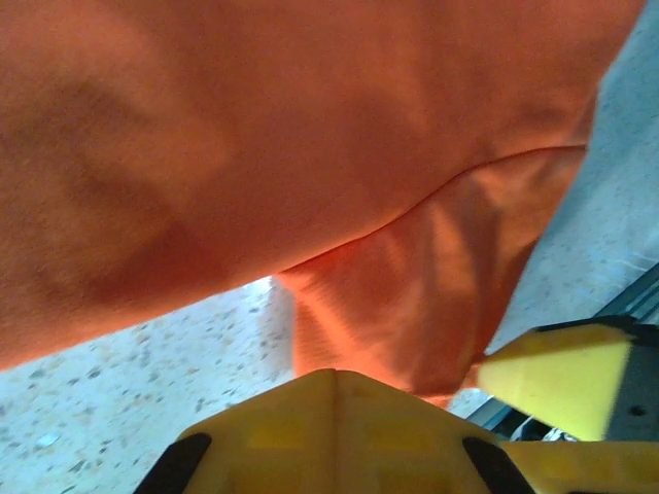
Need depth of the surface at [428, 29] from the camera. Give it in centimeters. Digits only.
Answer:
13.3
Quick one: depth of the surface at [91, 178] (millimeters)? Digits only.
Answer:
90
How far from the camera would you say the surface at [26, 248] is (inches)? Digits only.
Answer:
3.4
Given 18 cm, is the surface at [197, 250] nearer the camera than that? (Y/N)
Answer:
Y.
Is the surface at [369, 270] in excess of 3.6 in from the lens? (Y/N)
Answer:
Y.
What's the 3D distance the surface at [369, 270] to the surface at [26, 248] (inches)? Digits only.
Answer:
3.8
